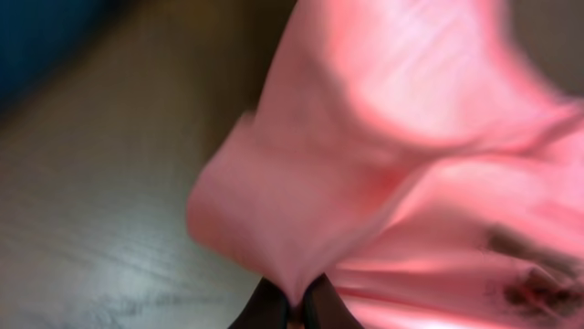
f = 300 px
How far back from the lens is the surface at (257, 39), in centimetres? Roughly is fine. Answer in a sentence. The z-distance from the camera to the surface at (257, 39) is 22 cm.
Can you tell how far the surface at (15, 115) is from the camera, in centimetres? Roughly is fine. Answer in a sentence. The distance between the lens and the surface at (15, 115) is 18 cm.
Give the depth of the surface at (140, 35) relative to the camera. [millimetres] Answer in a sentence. In this image, the depth of the surface at (140, 35) is roughly 195 mm.
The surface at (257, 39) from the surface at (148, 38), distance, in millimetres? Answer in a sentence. The distance of the surface at (257, 39) from the surface at (148, 38) is about 74 mm.
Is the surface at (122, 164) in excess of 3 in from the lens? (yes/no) Yes
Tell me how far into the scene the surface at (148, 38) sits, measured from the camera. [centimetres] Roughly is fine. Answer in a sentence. The range from the camera to the surface at (148, 38) is 20 cm.
